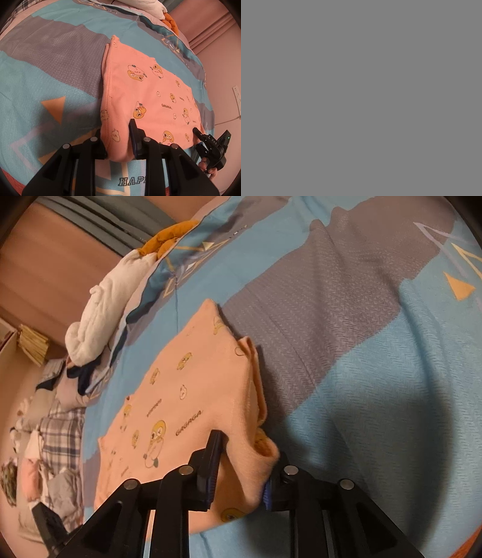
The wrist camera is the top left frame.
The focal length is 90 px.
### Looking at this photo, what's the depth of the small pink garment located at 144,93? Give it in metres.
Roughly 0.160 m

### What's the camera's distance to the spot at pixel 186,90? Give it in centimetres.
Roughly 27.8 cm

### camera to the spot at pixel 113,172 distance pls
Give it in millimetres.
Roughly 95 mm

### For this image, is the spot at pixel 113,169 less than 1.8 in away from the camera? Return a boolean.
False

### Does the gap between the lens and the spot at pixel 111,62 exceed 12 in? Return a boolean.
False

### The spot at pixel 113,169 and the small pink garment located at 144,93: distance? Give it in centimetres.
Roughly 13.2 cm

